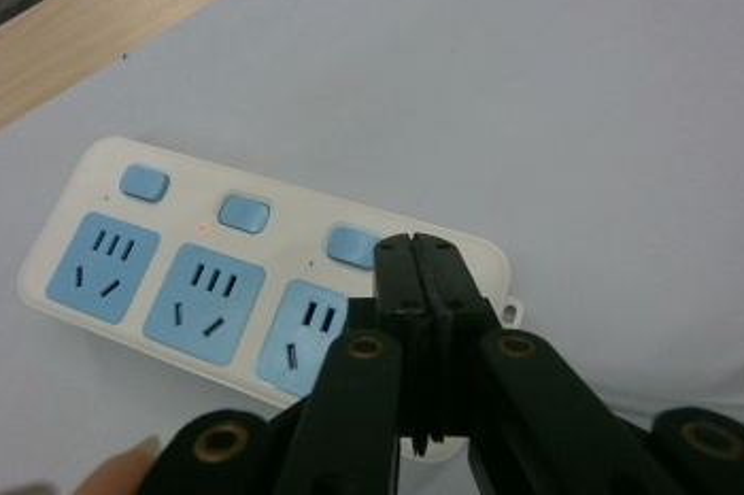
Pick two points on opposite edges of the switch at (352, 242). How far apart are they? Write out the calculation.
Actual span: about 1.2 cm
Edge pixels: (348, 263), (356, 228)
Span in the image = sqrt((356 - 348)^2 + (263 - 228)^2) = 36 px
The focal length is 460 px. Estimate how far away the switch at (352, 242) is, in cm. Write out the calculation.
Depth = focal length * actual span / span in the image = 460 * 1.2 / 36 = 15.3 cm
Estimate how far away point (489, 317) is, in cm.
7.9
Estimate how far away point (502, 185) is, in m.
0.184
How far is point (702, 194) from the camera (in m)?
0.173
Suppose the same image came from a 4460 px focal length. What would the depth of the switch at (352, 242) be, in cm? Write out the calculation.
Depth = focal length * actual span / span in the image = 4460 * 1.2 / 36 = 148.7 cm
